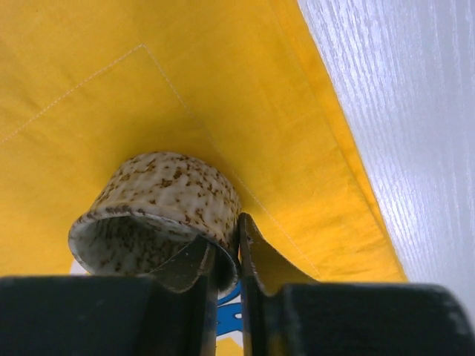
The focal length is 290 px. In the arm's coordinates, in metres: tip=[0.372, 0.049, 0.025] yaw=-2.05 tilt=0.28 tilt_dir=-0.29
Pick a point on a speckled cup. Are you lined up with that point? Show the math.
Speckled cup: pixel (164, 198)
Where the gripper would land: (230, 219)
Error right in the picture: about -0.022 m
Error up in the picture: about 0.035 m
Picture right, in the arm's axes = (cos(yaw), sin(yaw)) = (cos(-2.05), sin(-2.05)) = (-0.461, -0.887)
Picture up, in the arm's axes = (-sin(yaw), cos(yaw)) = (0.887, -0.461)
Move = error right * picture right + error up * picture up = -0.022 * (-0.461, -0.887) + 0.035 * (0.887, -0.461) = (0.041, 0.003) m
New position = tip + move = (0.372, 0.049) + (0.041, 0.003) = (0.413, 0.052) m
Length of the move = sqrt(0.041^2 + 0.003^2) = 0.041 m
Lined up (within 0.02 m)? 0.041 >= 0.02, so no
